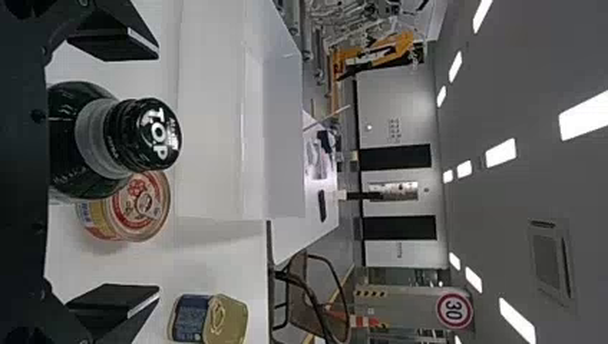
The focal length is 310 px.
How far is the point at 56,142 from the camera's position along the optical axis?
128 mm
